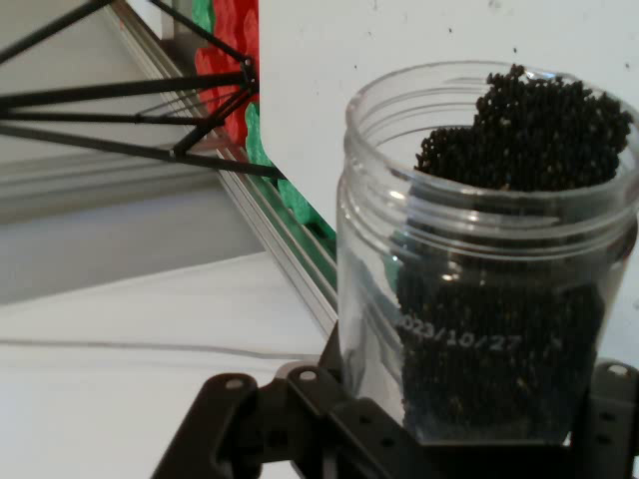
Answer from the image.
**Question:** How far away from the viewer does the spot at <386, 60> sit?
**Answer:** approx. 0.52 m

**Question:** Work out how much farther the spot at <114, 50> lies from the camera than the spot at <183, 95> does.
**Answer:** approx. 0.48 m

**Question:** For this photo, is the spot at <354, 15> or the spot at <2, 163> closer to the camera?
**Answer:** the spot at <354, 15>

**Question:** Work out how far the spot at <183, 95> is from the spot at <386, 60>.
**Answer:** approx. 0.82 m

